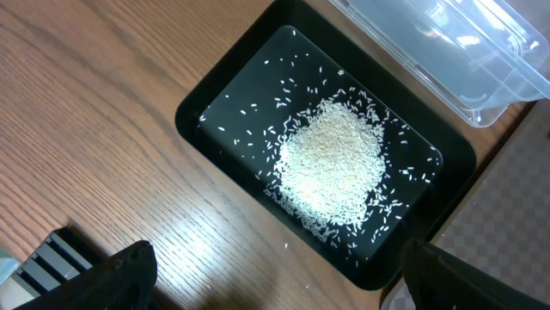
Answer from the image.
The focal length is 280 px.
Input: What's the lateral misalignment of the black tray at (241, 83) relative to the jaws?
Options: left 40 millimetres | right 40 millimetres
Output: left 40 millimetres
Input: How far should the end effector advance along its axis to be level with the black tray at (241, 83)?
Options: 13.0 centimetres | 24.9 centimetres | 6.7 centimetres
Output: 24.9 centimetres
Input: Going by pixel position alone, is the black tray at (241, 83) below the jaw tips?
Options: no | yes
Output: no
